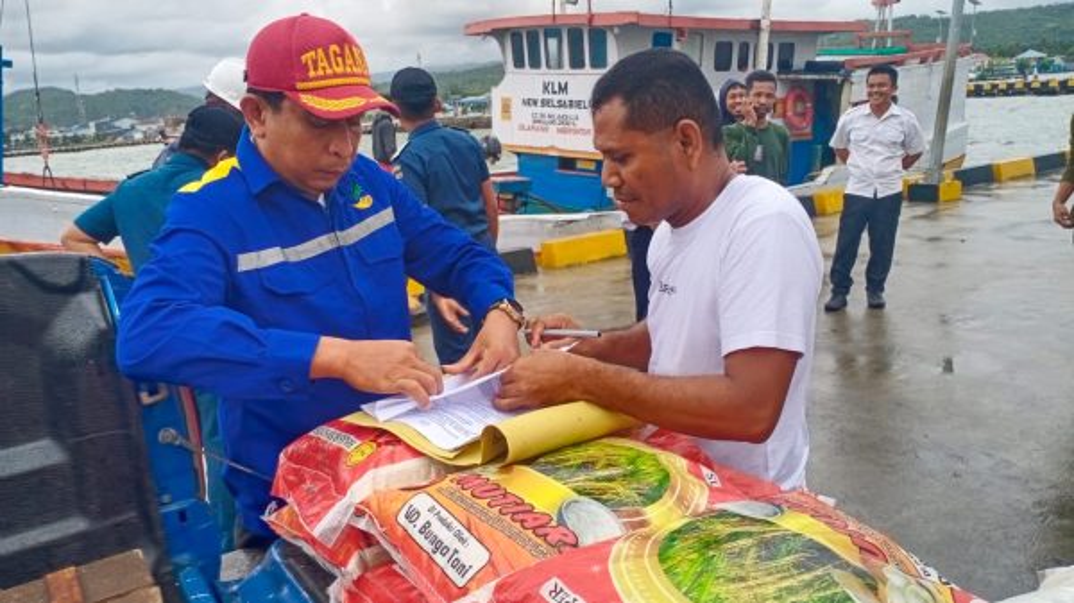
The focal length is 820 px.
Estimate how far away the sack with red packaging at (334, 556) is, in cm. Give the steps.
Edges: (268, 517), (392, 560)
True size ≈ 21.0 cm
Size in pixels = √((392 − 268)² + (560 − 517)²) = 131 px
Distance = focal length × true size / size in pixels = 820 × 21.0 / 131 = 131.5 cm
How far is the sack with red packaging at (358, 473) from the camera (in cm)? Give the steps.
Edges: (272, 493), (446, 467)
True size ≈ 29.0 cm
Size in pixels = √((446 − 272)² + (493 − 467)²) = 176 px
Distance = focal length × true size / size in pixels = 820 × 29.0 / 176 = 135.1 cm
